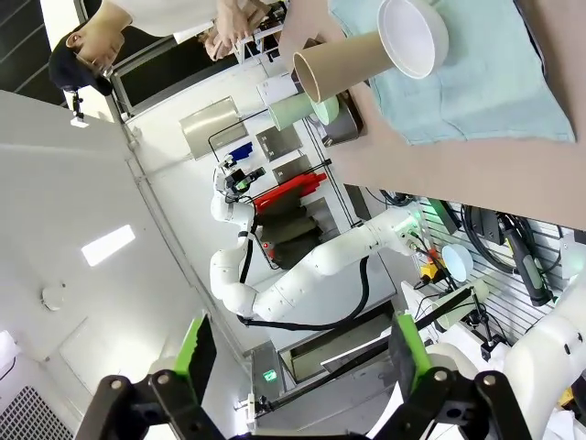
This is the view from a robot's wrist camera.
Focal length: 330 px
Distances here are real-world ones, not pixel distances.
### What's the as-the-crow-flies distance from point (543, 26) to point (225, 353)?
474 cm

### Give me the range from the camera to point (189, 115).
397 cm

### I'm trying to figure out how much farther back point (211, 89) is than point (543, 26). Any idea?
372 cm

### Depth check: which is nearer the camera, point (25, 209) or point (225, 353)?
point (25, 209)

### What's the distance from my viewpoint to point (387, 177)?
81 cm

